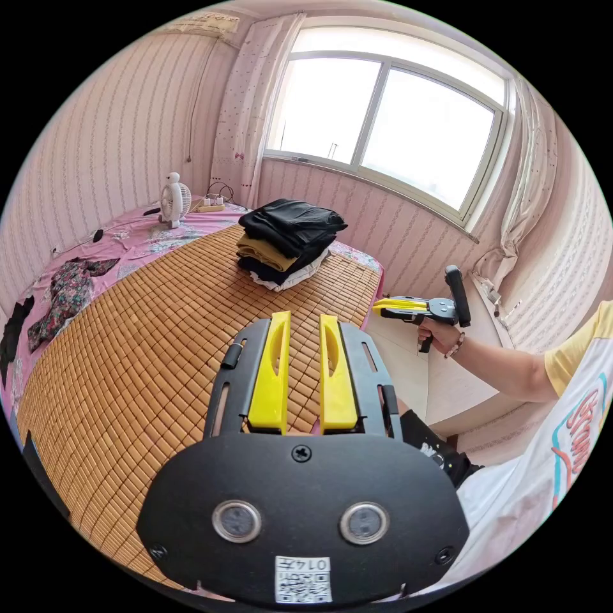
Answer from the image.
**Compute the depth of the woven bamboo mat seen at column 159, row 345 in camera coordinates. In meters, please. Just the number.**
0.36

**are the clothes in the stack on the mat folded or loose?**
They are folded and piled up.

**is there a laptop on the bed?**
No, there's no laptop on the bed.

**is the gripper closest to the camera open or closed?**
Open, jaws apart

